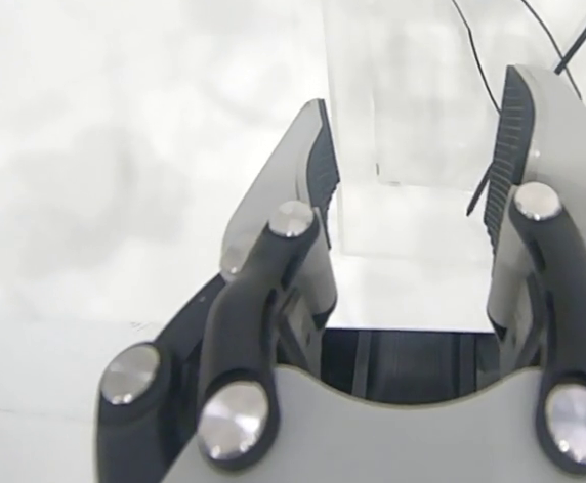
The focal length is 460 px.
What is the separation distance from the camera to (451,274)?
0.211m

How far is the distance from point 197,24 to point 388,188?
10.4 centimetres

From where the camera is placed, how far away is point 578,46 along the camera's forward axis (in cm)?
13.1

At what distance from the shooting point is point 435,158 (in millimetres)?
179

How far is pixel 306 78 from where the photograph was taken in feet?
0.588

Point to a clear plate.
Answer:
(375,55)

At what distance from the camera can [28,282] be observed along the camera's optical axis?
0.309 meters

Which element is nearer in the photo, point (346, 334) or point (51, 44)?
point (51, 44)

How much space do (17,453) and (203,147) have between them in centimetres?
213.2

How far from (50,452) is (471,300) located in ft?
6.716

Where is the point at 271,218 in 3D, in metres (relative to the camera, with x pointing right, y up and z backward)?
(-0.003, 0.005, -0.097)

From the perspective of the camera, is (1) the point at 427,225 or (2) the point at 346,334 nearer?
(1) the point at 427,225

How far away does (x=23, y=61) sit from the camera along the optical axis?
0.224 metres

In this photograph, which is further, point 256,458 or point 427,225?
point 427,225

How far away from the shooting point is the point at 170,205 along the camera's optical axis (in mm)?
245

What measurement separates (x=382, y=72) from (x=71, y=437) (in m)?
1.971

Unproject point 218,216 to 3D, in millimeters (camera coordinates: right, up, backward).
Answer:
(-33, 14, -239)

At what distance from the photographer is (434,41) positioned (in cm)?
15.0
